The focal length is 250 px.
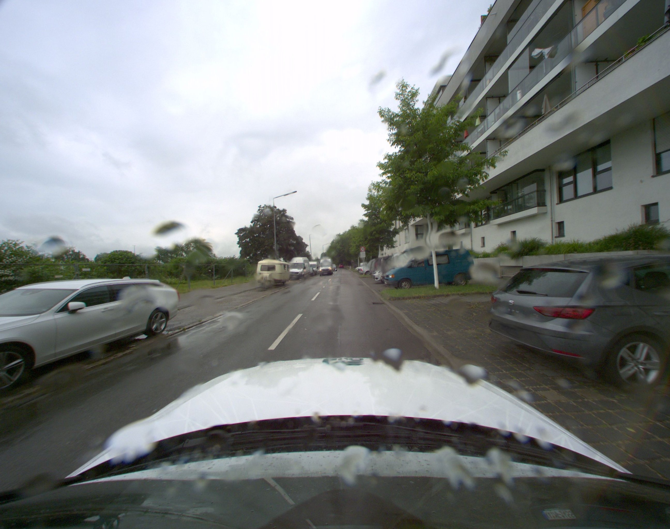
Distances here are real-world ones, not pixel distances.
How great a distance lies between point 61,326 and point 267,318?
415 centimetres

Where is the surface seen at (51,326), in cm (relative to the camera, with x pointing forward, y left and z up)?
(409, 470, -102)

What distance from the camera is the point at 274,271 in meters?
19.6

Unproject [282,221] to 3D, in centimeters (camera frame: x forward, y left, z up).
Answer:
(6219, 1416, 1026)

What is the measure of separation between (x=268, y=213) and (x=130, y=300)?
61927 mm

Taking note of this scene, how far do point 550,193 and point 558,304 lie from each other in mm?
16054

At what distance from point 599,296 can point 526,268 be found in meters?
1.02

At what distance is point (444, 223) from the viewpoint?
1018cm

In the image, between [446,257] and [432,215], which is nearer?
[432,215]

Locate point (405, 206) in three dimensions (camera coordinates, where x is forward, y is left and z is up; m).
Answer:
(10.86, -2.84, 2.41)

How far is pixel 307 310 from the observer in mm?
8340

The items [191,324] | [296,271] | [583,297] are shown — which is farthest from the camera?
[296,271]

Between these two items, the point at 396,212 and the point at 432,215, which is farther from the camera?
the point at 396,212

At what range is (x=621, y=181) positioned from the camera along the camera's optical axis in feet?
36.3

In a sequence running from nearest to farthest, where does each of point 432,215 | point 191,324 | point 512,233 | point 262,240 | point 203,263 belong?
point 191,324 → point 432,215 → point 512,233 → point 203,263 → point 262,240

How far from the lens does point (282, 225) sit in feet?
201

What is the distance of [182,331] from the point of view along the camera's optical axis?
6.84 meters

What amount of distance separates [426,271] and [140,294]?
11.5 metres

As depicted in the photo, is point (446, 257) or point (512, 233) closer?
point (446, 257)

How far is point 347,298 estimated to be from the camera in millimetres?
10915

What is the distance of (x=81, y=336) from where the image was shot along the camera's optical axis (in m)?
4.55

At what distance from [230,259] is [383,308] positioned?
37.4 m

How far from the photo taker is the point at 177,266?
106 ft
